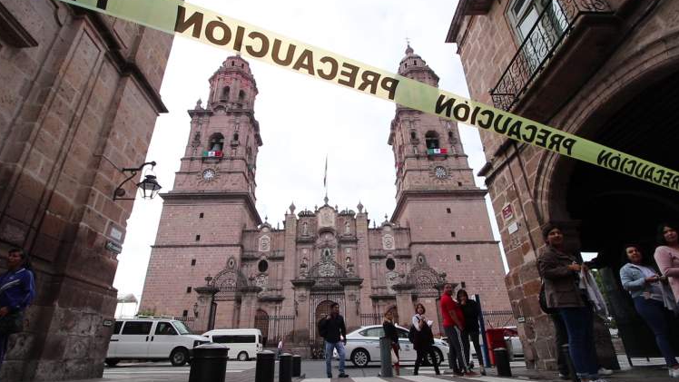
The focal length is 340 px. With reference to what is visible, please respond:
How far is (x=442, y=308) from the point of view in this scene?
6640 mm

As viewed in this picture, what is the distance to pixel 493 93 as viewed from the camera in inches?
279

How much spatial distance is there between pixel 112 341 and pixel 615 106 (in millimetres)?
16247

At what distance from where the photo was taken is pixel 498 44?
25.3ft

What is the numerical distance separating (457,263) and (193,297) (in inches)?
785

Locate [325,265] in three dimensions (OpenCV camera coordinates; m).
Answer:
(-1.08, 5.68, 25.82)

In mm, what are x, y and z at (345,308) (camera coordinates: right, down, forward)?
(375, 7613, 22031)

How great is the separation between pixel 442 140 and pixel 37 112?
31.0 m

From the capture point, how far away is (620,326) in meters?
8.60

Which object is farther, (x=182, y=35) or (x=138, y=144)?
(x=138, y=144)

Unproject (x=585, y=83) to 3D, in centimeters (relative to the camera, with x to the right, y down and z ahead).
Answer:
(390, -170, 543)

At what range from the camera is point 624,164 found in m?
4.22

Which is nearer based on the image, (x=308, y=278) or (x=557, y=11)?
(x=557, y=11)

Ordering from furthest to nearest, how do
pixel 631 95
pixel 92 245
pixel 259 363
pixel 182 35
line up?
pixel 92 245 > pixel 631 95 > pixel 259 363 > pixel 182 35

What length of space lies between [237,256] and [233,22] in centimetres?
2509

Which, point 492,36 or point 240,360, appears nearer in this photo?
point 492,36

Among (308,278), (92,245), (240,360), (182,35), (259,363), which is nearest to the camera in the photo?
(182,35)

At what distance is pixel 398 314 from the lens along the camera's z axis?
2336 centimetres

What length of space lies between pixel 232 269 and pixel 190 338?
40.4 ft

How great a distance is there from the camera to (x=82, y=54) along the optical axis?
19.5 feet

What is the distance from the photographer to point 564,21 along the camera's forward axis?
592 centimetres

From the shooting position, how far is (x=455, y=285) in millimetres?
24358

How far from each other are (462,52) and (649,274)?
7209mm
